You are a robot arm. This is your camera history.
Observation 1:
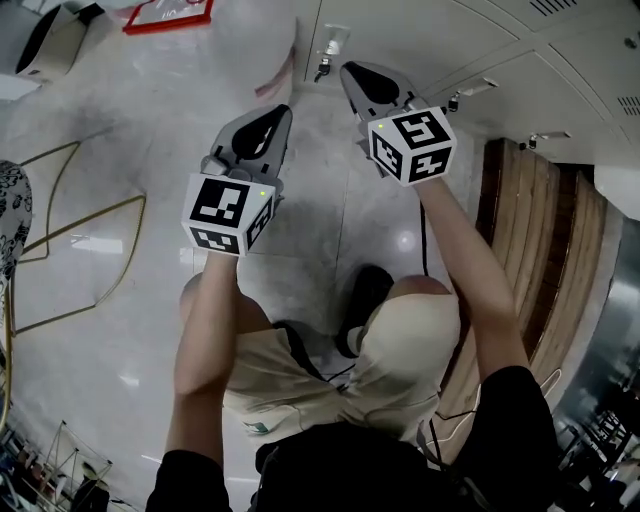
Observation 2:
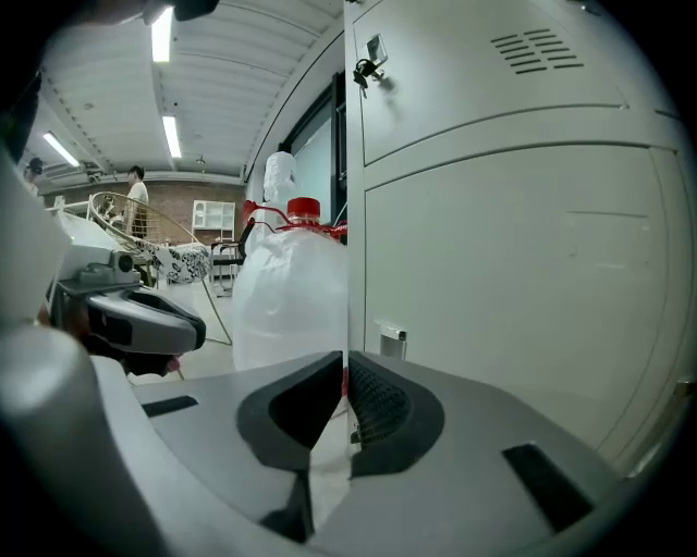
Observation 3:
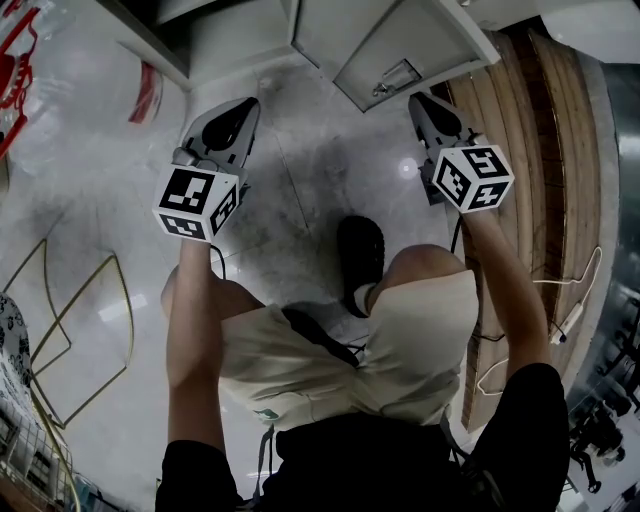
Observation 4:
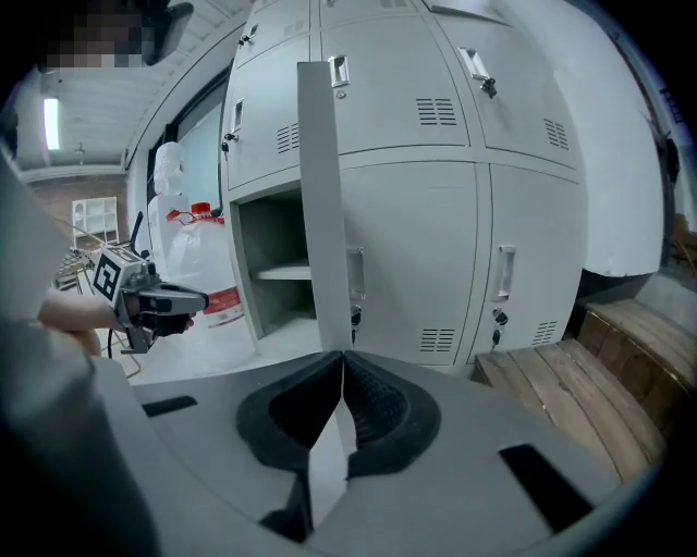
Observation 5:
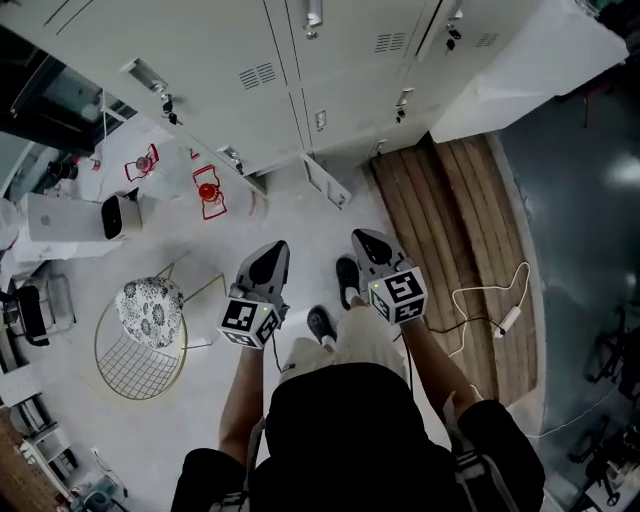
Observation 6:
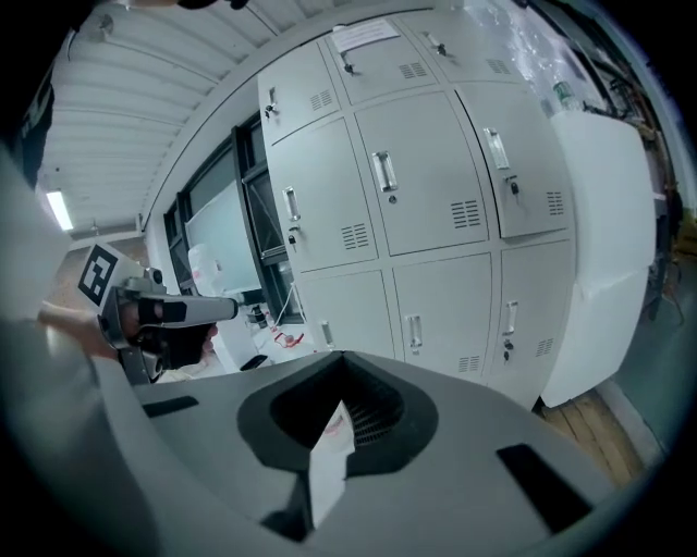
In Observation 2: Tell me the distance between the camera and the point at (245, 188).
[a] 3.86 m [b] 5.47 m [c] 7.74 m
a
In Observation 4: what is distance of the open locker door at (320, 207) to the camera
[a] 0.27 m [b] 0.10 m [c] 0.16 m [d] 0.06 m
b
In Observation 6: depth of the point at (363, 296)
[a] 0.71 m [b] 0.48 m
b
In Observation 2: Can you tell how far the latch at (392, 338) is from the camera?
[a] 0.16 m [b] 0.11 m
a
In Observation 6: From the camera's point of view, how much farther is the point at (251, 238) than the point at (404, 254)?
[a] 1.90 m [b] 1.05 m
b
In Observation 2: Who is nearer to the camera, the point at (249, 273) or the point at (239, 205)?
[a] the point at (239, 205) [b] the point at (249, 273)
b
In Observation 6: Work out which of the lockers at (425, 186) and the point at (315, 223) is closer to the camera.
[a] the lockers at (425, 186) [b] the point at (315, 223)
a
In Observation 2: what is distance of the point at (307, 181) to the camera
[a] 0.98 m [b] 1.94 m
b
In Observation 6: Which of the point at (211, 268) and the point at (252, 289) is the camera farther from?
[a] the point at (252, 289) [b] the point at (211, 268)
a
